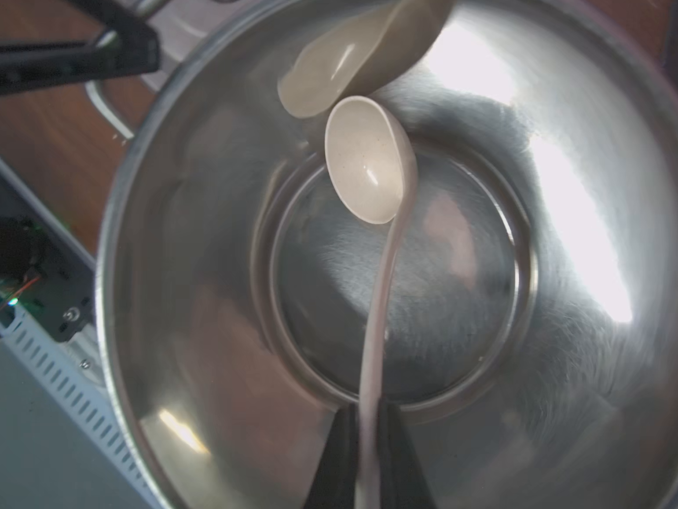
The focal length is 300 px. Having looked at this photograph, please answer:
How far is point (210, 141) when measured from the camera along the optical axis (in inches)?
6.52

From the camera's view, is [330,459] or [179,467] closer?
[330,459]

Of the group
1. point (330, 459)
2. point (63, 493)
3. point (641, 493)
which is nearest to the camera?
point (330, 459)

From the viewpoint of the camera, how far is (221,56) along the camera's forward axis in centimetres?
13.0

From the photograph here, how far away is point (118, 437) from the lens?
1.093 feet

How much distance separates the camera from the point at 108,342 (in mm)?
134

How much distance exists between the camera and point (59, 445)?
342 mm

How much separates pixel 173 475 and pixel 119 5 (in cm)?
18.7

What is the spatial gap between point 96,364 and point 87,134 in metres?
0.239

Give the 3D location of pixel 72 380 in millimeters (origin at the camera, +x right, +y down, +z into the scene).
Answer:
(-293, 129, 340)

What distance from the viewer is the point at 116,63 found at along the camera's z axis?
0.412 feet

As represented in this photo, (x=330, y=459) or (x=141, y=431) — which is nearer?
(x=330, y=459)

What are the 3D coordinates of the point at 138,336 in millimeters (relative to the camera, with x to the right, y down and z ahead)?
(-98, 38, 150)

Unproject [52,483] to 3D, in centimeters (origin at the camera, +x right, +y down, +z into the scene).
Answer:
(-31.6, 23.5, 34.2)

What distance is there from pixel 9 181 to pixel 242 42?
0.405 meters

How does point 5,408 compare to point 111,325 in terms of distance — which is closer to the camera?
point 111,325

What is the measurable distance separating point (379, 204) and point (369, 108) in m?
0.051

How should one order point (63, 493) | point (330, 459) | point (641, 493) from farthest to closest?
1. point (63, 493)
2. point (641, 493)
3. point (330, 459)

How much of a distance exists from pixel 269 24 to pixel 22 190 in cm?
40.0

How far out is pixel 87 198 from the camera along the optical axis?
0.342m

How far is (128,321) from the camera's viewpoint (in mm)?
144

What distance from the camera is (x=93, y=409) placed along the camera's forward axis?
0.337m

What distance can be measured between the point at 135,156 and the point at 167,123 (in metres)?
0.019
